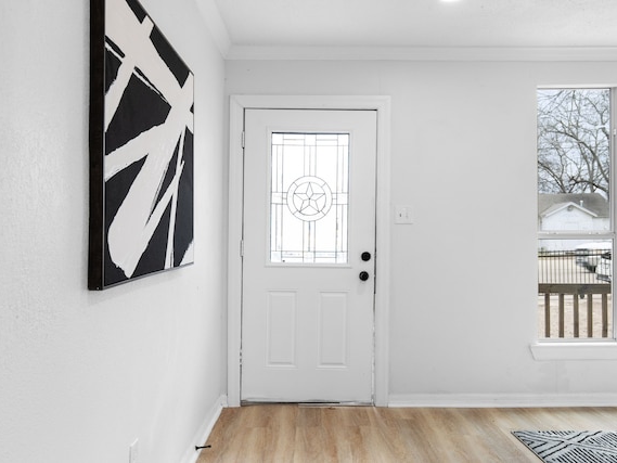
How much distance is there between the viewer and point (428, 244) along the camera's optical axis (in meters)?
3.28

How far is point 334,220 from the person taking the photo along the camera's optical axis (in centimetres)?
325

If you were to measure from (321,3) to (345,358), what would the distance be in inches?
83.6

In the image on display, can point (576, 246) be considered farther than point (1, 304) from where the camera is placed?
Yes

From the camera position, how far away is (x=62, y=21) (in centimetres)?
115

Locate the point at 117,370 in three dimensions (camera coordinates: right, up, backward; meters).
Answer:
(-0.58, -0.42, -1.51)

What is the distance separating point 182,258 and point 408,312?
1.69 metres

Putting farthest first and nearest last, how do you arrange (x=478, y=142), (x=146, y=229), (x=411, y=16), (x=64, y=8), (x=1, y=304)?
(x=478, y=142) → (x=411, y=16) → (x=146, y=229) → (x=64, y=8) → (x=1, y=304)

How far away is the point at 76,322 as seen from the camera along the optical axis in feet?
4.04

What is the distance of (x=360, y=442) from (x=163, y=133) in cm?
190

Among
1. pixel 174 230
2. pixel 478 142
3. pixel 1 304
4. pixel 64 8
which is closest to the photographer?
pixel 1 304

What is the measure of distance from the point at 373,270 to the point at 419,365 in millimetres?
693

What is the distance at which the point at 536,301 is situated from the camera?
327 cm

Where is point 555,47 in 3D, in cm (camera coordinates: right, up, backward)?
(159, 118, -322)

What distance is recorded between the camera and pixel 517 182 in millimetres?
3274

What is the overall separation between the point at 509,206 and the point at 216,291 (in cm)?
196

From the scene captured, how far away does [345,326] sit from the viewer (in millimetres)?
3261

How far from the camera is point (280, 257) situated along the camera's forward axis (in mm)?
3269

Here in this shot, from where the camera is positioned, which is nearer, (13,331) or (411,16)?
(13,331)

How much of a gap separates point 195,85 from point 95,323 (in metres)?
1.48

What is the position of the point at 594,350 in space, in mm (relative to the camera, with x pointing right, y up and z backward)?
(1860, -775, -3256)

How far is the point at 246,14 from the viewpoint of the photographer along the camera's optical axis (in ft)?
9.07

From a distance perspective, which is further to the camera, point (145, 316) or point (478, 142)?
point (478, 142)
